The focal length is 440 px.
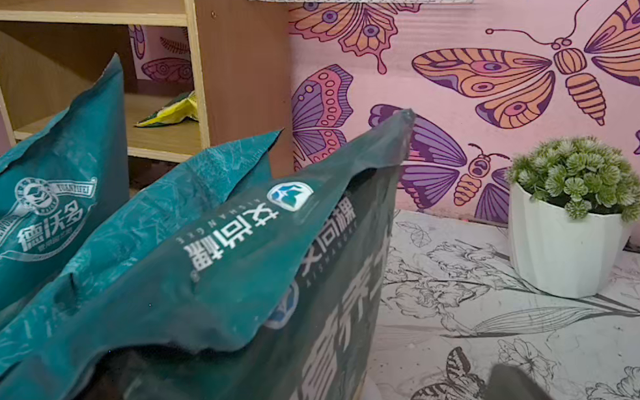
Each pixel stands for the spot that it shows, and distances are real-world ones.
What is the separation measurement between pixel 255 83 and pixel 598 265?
46.4 centimetres

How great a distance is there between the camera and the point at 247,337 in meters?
0.109

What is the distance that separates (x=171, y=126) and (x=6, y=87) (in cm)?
21.9

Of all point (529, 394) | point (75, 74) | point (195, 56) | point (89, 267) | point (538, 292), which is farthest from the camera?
point (75, 74)

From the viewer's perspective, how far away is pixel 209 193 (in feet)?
0.854

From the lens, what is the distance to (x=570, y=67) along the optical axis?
1.981 ft

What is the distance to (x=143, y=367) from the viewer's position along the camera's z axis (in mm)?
96

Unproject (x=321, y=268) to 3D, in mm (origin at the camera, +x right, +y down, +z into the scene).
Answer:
(0, 20, 147)

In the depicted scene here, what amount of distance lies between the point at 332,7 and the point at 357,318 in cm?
58.7

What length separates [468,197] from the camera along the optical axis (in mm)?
734

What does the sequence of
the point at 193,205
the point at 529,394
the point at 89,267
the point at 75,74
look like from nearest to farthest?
the point at 529,394, the point at 89,267, the point at 193,205, the point at 75,74

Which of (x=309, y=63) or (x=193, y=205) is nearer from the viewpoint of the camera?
(x=193, y=205)

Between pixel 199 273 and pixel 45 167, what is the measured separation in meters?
0.199

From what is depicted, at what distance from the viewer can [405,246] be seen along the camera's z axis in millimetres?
656

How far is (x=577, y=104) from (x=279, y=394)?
0.641 m

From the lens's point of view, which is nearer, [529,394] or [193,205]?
[529,394]

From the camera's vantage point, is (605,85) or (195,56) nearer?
(195,56)

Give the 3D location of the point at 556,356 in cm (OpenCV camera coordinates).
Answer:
(25.0, 15.0, 49.7)

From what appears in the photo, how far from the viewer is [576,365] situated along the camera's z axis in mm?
486

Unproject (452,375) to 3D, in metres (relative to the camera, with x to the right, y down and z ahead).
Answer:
(0.134, 0.163, 0.478)

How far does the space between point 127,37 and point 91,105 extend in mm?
538

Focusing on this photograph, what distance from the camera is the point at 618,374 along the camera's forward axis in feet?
1.570

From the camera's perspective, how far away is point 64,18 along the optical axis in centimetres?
47.5
